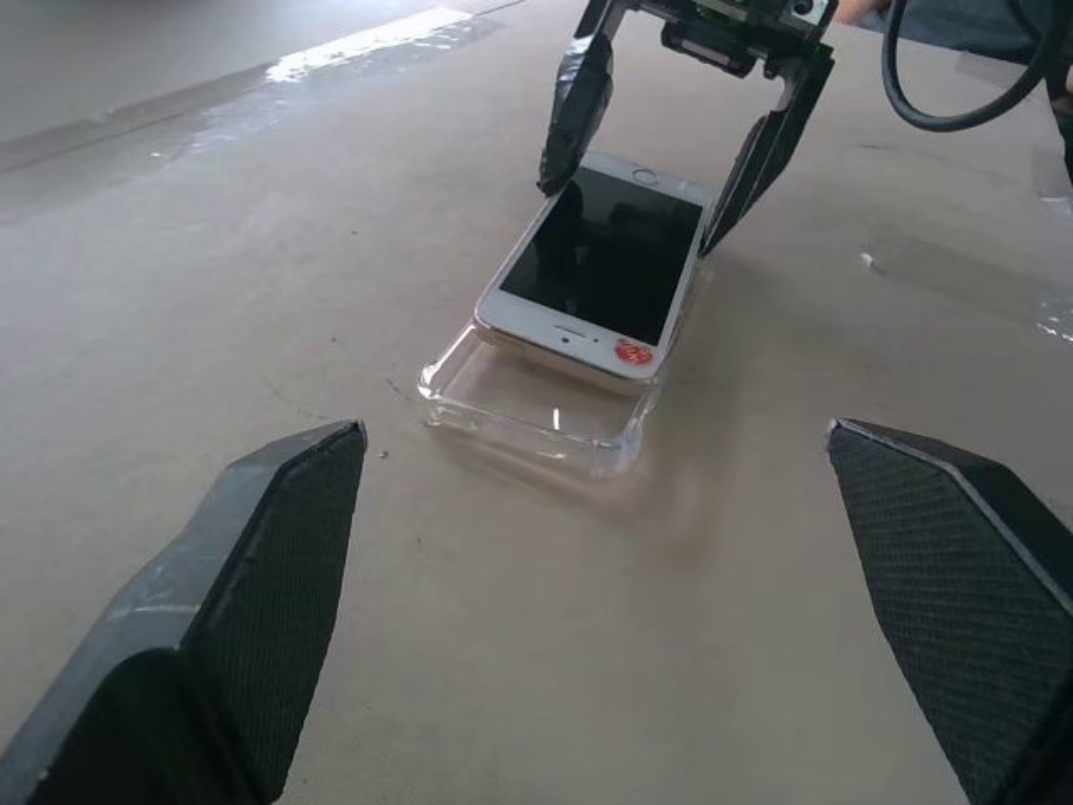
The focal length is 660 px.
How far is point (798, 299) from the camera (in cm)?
23.3
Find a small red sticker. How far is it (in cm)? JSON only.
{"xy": [634, 353], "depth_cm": 18.8}
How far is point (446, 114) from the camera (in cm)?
30.4
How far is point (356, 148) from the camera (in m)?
0.27
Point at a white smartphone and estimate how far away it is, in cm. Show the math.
Pixel: (587, 297)
Opposite edges: (521, 238), (685, 298)
Apparent size = √((685 − 521)² + (298 − 238)²) = 175 px
Real size ≈ 5.6 cm
Depth = focal length × real size ÷ apparent size = 660 × 5.6 ÷ 175 = 21.1 cm
